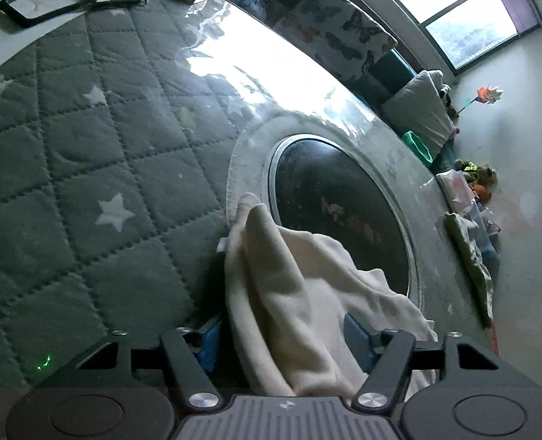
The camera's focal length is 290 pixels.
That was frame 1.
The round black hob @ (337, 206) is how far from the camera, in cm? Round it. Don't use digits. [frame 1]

thirty-one centimetres

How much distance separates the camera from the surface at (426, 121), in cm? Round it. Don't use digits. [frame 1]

one hundred seventy-six centimetres

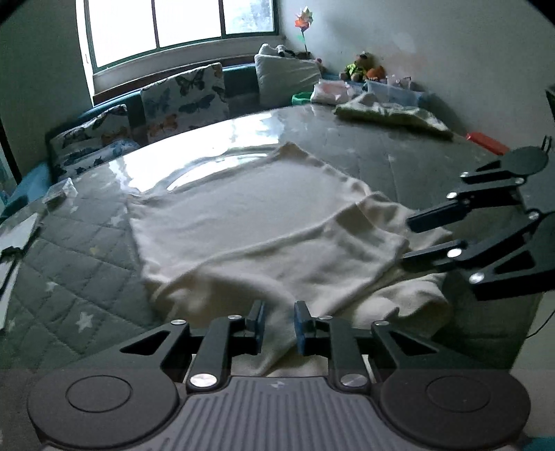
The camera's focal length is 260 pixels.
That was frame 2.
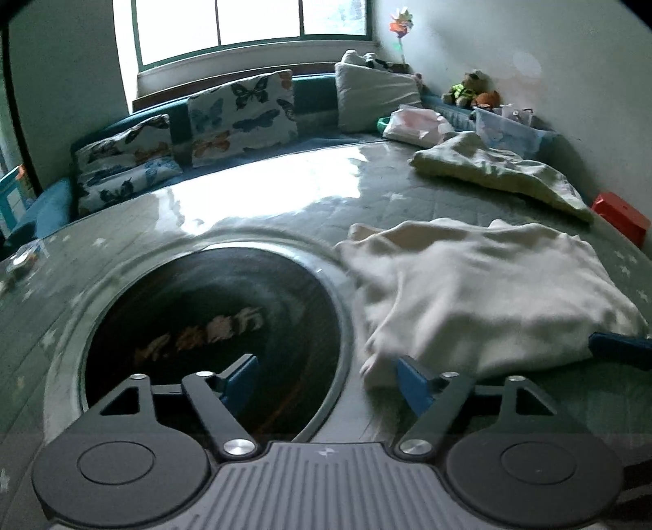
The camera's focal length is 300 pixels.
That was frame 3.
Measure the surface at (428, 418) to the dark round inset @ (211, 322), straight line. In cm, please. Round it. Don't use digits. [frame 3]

twenty centimetres

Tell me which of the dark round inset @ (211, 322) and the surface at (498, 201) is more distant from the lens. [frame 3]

the surface at (498, 201)

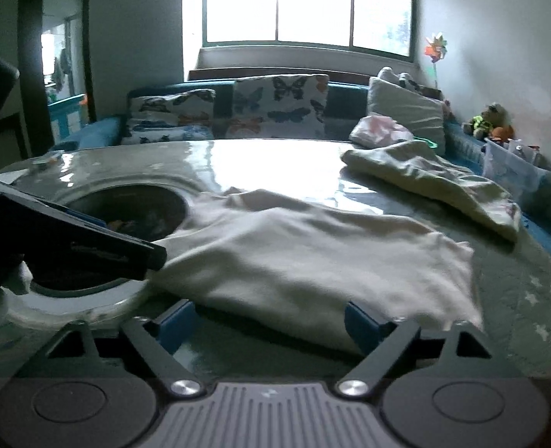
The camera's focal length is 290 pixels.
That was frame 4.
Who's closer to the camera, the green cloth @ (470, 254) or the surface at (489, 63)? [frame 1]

the green cloth @ (470, 254)

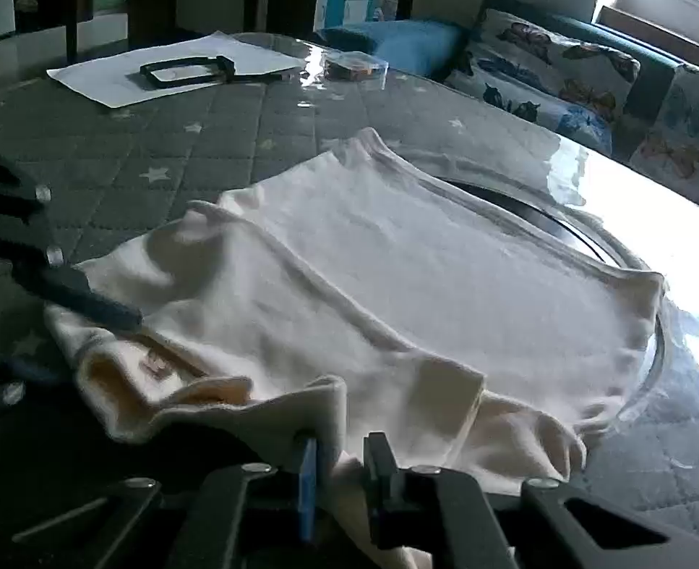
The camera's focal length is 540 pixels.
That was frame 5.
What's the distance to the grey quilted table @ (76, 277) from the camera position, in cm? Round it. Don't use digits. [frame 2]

twenty-three centimetres

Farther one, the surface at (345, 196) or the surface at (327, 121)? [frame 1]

the surface at (327, 121)

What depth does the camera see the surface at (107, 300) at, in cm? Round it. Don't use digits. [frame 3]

twenty-five centimetres

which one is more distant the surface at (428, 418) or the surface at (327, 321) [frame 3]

the surface at (327, 321)

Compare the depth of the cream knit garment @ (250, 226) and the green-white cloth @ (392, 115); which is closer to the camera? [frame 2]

the cream knit garment

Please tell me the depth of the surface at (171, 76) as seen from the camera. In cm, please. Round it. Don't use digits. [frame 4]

one hundred seventy-seven centimetres

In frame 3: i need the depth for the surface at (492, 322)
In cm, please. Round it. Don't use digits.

eighteen centimetres

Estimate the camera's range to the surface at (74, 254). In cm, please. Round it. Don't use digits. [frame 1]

thirteen centimetres

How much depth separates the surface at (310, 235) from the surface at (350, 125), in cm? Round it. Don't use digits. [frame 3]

one hundred thirty-three centimetres

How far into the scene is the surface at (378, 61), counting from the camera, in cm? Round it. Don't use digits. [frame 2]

one hundred fifty-five centimetres

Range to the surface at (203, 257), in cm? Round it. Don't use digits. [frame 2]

twenty-five centimetres

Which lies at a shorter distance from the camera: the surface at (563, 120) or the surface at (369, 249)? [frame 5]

the surface at (369, 249)

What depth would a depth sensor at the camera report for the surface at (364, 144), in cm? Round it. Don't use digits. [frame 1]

forty-four centimetres

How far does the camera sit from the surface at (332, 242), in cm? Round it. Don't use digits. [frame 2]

twenty-three centimetres

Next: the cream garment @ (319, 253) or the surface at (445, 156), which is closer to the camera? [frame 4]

the cream garment @ (319, 253)

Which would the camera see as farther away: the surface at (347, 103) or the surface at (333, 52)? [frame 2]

the surface at (333, 52)

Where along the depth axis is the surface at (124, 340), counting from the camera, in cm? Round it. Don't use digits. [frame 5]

twenty-two centimetres

